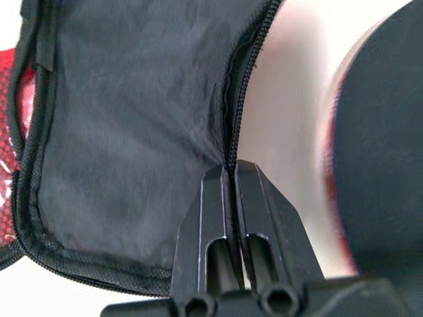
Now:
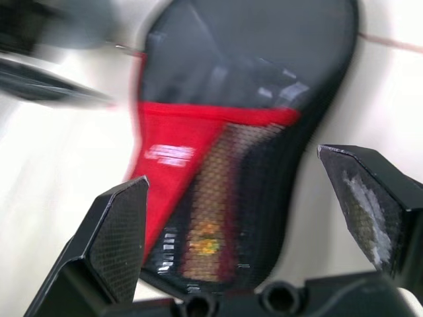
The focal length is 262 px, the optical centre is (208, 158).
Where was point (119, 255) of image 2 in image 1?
on the gripper
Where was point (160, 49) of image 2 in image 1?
out of view
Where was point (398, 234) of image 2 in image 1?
on the gripper
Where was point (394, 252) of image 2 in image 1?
on the gripper
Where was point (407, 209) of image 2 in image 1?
on the gripper
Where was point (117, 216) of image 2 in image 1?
on the gripper
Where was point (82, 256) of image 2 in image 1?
on the gripper
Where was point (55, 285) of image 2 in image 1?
on the gripper
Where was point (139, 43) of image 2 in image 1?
out of view
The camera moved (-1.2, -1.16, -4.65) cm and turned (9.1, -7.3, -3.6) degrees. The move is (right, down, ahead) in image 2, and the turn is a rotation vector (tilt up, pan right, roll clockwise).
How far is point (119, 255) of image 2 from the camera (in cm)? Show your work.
Same point in image 1: it moves with the camera, so can't triangulate
Depth by eye: about 7.2 cm
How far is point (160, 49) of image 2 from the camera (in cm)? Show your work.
Same point in image 1: out of view, so can't triangulate
Depth by eye: about 22.5 cm
